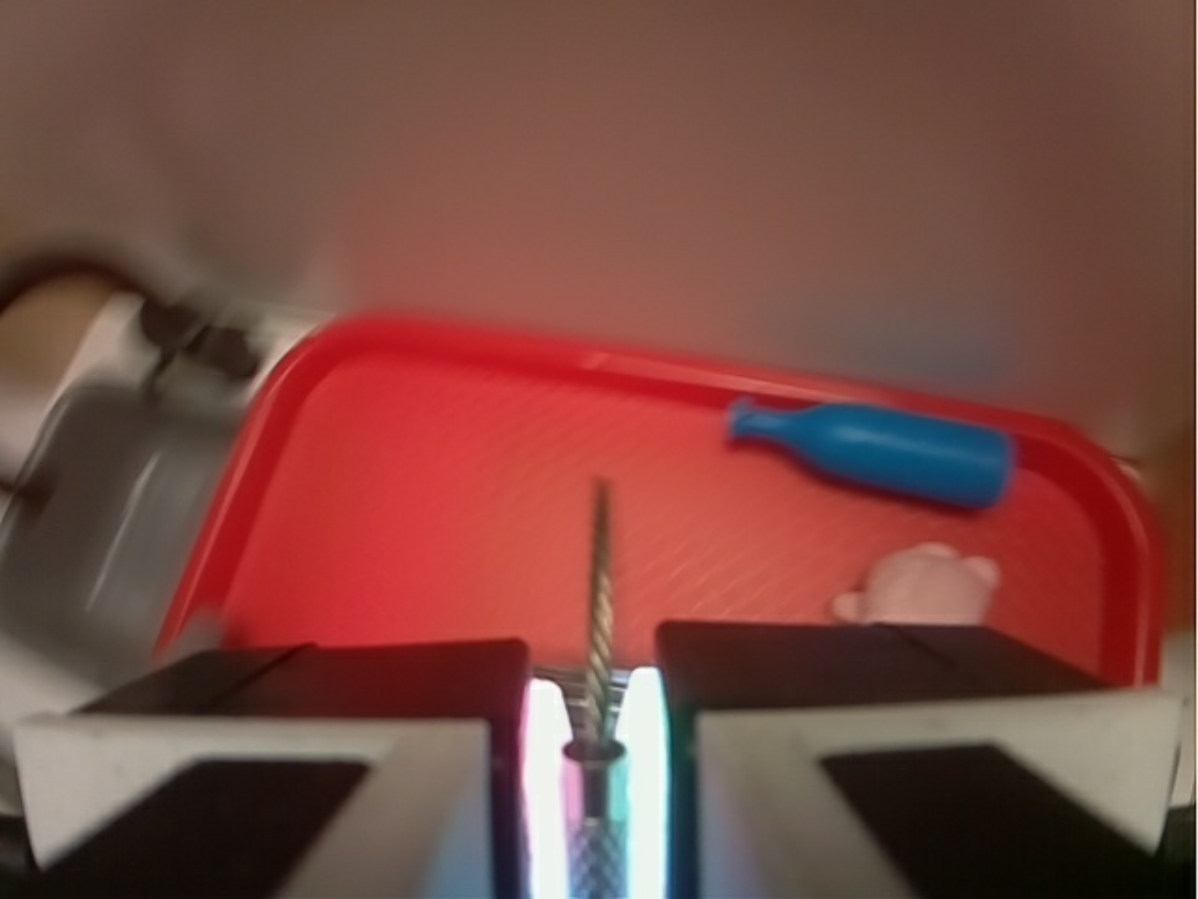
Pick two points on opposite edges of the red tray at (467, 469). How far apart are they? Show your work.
Real span ≈ 41.9 cm
Opposite edges: (225, 480), (1152, 521)
Apparent span = sqrt((1152 - 225)^2 + (521 - 480)^2) = 928 px
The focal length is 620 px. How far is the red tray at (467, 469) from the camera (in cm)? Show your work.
Distance from the camera = focal length * real span / apparent span = 620 * 41.9 / 928 = 28.0 cm
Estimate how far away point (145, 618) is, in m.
0.300
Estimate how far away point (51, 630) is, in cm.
30.5
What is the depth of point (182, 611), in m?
0.282
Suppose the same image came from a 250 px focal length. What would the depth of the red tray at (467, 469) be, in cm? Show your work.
Distance from the camera = focal length * real span / apparent span = 250 * 41.9 / 928 = 11.3 cm
